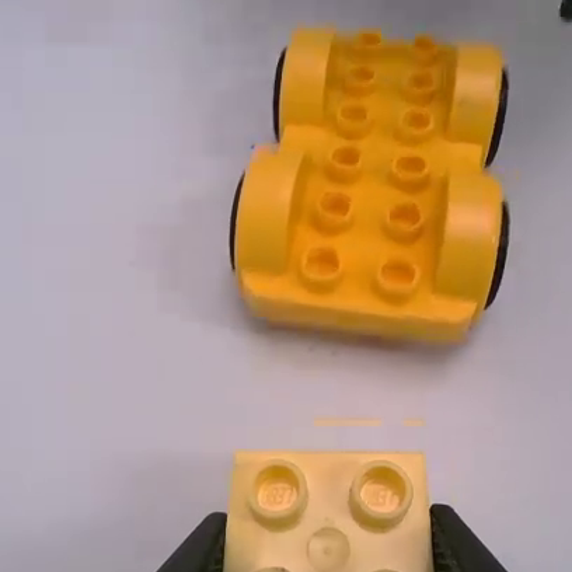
How far are the pincers' tips from the four-stud brick at (328, 551)? Tell me briefly. -> The straight-line distance between the gripper tips and the four-stud brick at (328, 551) is 1.0 cm.
